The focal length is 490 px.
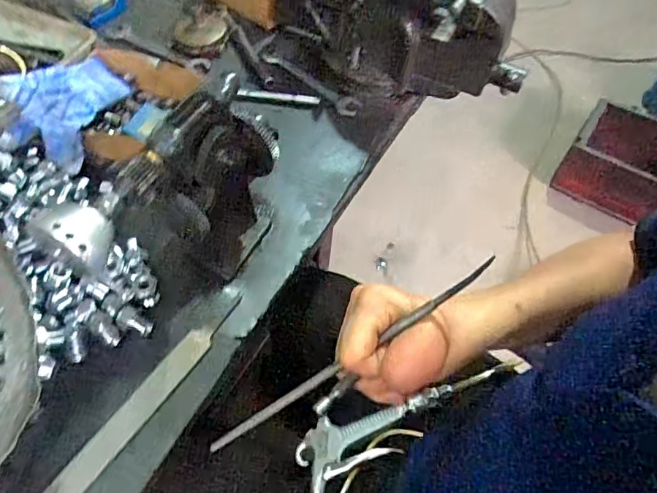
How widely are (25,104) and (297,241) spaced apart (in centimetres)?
32.8

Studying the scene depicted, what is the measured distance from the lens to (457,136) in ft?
4.49

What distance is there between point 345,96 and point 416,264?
0.68 metres

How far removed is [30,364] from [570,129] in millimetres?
1993

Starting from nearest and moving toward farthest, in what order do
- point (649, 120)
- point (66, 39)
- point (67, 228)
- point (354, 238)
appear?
point (67, 228) → point (66, 39) → point (354, 238) → point (649, 120)

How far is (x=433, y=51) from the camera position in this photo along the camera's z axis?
0.61m

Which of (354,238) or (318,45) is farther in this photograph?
(354,238)

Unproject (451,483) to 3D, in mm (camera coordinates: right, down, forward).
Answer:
(114, 221, 479)

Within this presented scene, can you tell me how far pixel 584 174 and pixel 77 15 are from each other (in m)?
1.24

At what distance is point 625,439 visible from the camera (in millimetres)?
401

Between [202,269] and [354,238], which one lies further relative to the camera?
[354,238]

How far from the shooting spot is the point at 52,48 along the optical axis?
60.7 centimetres

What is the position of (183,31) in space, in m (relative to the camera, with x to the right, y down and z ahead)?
(-0.203, -0.300, 0.652)

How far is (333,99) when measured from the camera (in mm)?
640

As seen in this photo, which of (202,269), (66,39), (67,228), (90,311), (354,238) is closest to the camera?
(67,228)

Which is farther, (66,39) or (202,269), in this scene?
(66,39)

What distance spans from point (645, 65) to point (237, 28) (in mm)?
1921

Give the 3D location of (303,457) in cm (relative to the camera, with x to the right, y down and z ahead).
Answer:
(-2.8, 22.7, 53.8)

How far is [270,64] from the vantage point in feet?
2.20

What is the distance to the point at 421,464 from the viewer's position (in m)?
0.49

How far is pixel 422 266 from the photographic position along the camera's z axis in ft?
4.08

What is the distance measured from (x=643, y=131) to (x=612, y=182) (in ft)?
0.64

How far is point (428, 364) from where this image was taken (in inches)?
11.41
